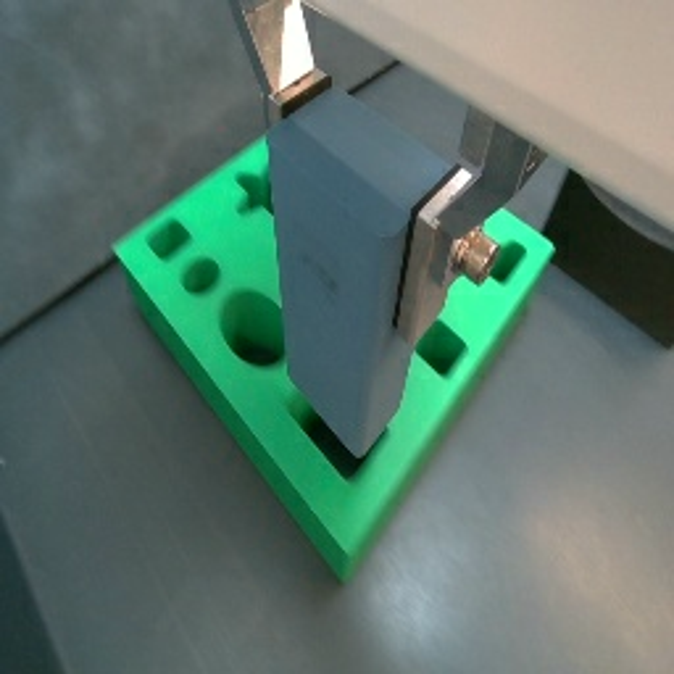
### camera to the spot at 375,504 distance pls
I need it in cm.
21.3

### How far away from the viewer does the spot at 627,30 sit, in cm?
5.1

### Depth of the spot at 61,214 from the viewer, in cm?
32.8

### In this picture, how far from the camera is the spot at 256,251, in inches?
11.5

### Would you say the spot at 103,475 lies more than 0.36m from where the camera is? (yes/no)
No.

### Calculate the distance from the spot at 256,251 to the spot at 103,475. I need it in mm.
151

